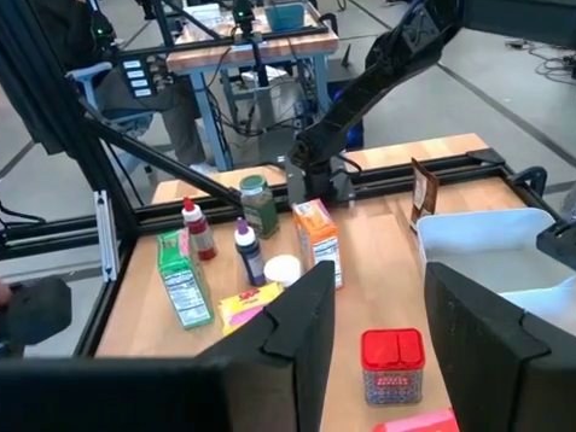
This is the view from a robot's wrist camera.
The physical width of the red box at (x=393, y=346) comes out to 6.0cm.
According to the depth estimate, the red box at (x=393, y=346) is 41.4cm from the camera.
